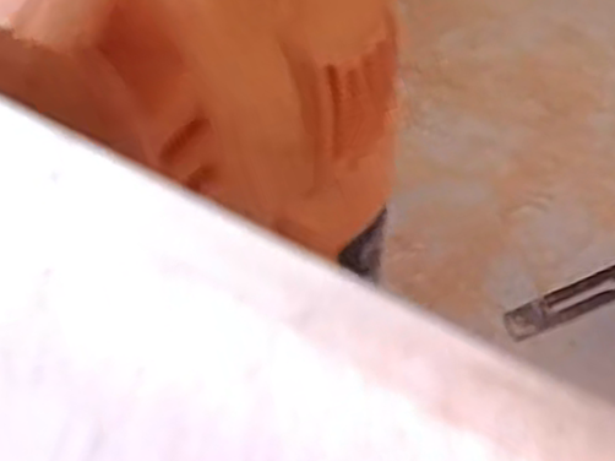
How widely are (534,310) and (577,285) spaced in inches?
2.50

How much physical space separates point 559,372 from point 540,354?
0.098 ft

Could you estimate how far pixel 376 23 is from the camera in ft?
0.516

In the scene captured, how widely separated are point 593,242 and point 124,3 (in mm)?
1064

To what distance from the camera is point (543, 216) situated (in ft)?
3.752

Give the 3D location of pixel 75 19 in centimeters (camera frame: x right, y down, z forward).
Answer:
(-2.9, -2.7, 12.2)

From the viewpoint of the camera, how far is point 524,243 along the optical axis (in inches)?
44.41

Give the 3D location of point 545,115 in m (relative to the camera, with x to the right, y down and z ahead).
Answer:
(0.314, -0.151, 1.222)

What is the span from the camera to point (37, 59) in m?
0.123

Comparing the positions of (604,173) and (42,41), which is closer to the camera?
(42,41)

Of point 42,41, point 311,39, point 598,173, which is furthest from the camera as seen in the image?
point 598,173

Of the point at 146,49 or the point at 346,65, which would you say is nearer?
the point at 146,49

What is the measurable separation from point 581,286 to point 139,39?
1.030m

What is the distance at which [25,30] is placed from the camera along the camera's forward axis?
12.2cm

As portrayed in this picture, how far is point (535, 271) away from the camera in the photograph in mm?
1108

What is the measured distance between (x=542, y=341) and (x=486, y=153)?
261 mm

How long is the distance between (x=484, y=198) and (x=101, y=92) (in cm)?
106.1

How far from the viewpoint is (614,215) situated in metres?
1.134

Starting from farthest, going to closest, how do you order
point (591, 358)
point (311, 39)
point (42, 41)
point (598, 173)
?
point (598, 173) > point (591, 358) > point (311, 39) > point (42, 41)

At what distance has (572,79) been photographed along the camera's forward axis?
1236mm

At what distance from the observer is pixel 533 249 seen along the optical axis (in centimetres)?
112.4

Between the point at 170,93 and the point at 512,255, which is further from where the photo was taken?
the point at 512,255

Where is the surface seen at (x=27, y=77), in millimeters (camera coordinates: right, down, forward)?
(-36, -20, 124)
